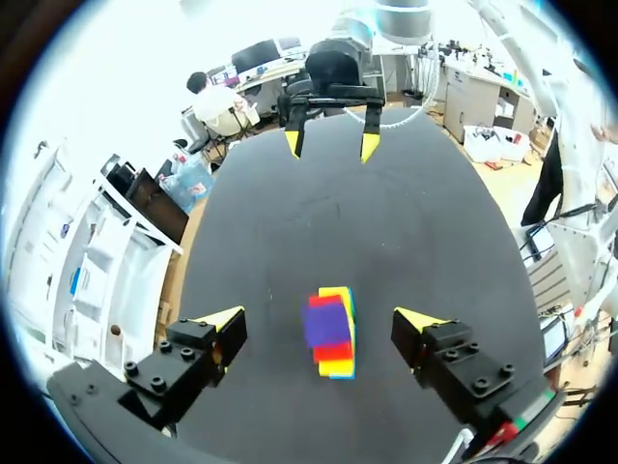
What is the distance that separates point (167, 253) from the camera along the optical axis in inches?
51.14

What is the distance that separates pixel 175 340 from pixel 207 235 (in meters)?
0.407

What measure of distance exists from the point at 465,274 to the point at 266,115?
105.37 inches

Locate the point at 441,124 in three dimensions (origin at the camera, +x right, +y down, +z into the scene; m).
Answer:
(1.332, -1.212, 1.648)

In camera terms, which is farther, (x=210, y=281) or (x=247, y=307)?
(x=210, y=281)

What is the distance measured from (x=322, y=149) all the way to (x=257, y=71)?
2.162 meters

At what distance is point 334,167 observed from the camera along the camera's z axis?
1.439 ft

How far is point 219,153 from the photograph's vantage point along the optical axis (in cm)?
195.9

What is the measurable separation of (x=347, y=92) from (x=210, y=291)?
40.7 cm

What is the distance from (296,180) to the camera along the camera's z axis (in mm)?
445

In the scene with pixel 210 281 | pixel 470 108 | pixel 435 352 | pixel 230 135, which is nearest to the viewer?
pixel 435 352

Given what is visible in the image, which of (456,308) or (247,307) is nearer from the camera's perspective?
(456,308)

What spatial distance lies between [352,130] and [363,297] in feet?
1.466

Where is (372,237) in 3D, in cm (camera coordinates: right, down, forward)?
(8.9, 0.1, 32.9)

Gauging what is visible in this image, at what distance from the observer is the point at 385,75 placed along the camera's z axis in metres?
1.965

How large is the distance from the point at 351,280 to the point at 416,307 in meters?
0.107

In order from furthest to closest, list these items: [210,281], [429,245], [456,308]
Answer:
[210,281], [429,245], [456,308]

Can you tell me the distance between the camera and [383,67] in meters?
1.855

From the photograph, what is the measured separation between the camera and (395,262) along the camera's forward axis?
11.66 inches

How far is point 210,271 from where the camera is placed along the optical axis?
1.197 feet

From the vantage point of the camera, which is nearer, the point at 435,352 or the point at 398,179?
the point at 435,352

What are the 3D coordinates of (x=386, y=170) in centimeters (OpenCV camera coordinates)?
(14.6, -14.1, 40.1)

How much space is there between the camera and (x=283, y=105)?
185.2cm
